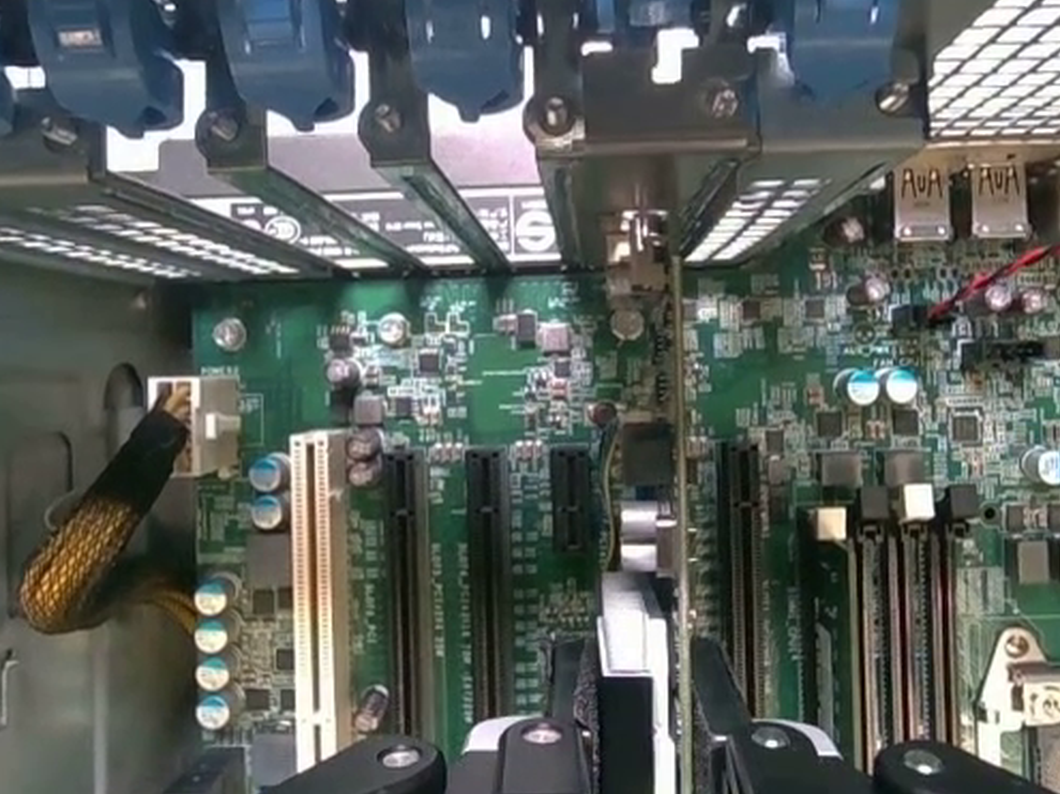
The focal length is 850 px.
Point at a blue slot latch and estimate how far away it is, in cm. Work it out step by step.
Location: (467, 31)
Edges: (409, 47), (517, 33)
Apparent size = √((517 - 409)² + (47 - 33)²) = 109 px
Real size ≈ 1.2 cm
Distance from the camera = focal length · real size / apparent size = 850 · 1.2 / 109 = 9.4 cm
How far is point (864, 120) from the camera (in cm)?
10.2
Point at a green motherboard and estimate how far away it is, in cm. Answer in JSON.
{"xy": [958, 536], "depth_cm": 20.6}
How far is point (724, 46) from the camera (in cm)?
9.9
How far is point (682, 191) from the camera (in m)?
0.12
